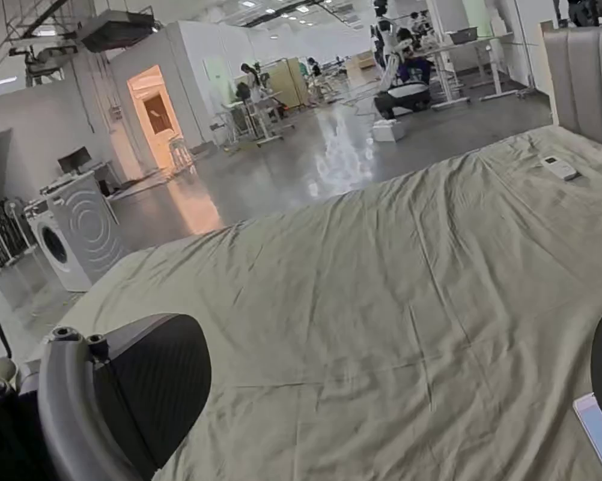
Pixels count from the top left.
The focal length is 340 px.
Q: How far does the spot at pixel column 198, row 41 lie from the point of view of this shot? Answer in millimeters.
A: 6731 millimeters.
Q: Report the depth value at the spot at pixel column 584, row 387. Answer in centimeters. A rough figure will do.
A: 31 centimeters.
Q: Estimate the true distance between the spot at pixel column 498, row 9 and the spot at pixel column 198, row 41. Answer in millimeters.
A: 6401 millimeters.
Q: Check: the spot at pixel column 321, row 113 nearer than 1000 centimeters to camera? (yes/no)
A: Yes.
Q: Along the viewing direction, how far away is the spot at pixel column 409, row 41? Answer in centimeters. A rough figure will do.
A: 352 centimeters.
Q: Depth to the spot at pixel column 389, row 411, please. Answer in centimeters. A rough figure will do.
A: 45 centimeters.
